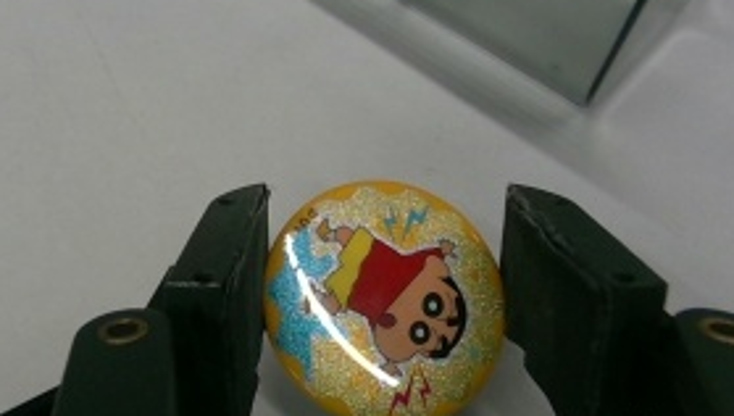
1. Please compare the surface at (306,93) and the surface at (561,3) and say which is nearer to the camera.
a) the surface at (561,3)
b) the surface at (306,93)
a
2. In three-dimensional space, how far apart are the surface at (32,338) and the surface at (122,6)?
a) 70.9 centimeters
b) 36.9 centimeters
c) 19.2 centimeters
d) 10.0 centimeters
d
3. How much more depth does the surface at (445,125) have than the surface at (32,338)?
2.8 centimeters
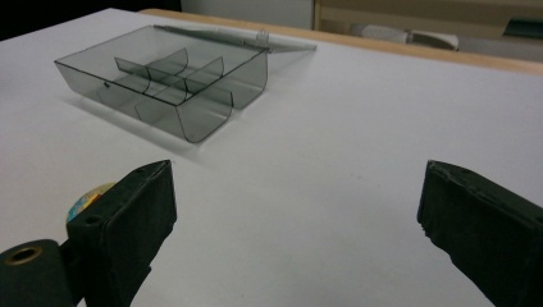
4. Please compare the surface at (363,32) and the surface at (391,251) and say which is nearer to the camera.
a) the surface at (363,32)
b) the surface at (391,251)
b
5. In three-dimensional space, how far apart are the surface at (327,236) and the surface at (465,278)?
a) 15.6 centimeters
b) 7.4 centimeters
b
